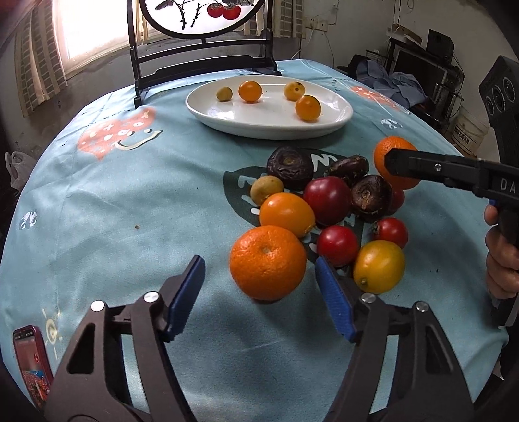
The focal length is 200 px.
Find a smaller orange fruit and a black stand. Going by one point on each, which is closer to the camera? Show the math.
Smaller orange fruit: pixel (287, 213), depth ≈ 13.3 cm
Black stand: pixel (201, 62), depth ≈ 38.6 cm
Compare the depths: 13.3 < 38.6
Closer: smaller orange fruit
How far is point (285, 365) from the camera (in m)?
0.09
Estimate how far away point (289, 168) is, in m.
0.18
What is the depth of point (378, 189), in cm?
14.8
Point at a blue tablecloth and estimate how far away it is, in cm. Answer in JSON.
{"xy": [130, 211], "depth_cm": 16.0}
